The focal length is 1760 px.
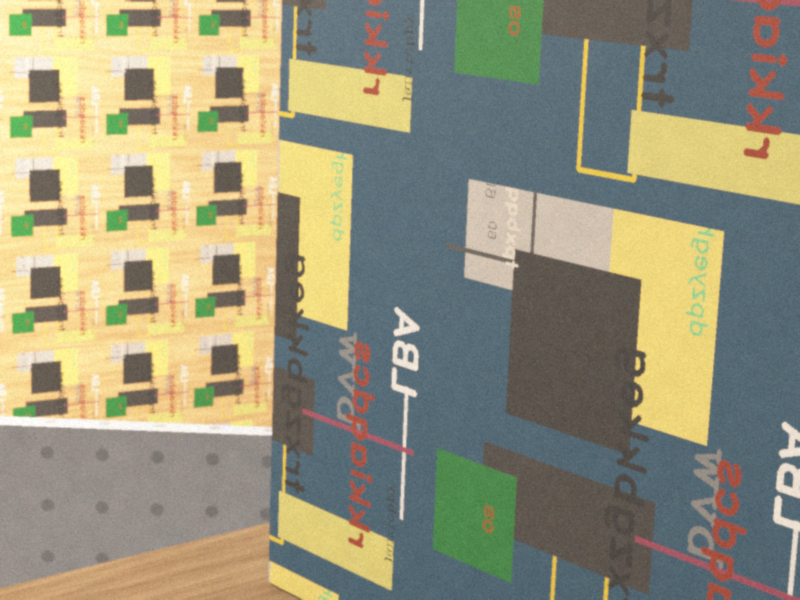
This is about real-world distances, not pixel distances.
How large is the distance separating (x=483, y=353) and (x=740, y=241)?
82 mm

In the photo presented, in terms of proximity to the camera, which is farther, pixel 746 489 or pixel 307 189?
pixel 307 189

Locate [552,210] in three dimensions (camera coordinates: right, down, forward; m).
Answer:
(0.034, -0.020, 0.394)

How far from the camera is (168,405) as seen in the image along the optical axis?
302.5 centimetres

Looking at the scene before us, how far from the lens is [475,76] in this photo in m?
0.408

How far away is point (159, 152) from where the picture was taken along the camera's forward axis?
291.8 centimetres

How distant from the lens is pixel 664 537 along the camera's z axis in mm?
380

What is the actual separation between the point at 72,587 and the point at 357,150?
0.149 metres

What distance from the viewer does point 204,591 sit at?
488 mm

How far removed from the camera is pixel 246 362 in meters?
3.081

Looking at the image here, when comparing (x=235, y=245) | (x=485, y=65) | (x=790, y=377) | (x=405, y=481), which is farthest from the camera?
(x=235, y=245)

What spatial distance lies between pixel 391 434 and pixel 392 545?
2.9 cm

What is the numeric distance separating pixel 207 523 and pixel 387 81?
37.14 inches

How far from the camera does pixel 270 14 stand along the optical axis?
9.722 ft

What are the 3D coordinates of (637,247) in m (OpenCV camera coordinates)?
(0.051, -0.011, 0.376)

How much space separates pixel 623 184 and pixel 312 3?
113 millimetres

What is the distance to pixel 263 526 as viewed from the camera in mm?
540

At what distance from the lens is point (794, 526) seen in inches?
13.92

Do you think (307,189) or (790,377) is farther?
(307,189)

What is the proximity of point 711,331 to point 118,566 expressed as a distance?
21.3 cm

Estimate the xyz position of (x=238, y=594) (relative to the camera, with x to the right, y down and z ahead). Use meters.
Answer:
(-0.045, 0.081, 0.487)

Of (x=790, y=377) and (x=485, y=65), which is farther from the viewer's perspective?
(x=485, y=65)

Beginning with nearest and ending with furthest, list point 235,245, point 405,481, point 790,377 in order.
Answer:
point 790,377
point 405,481
point 235,245
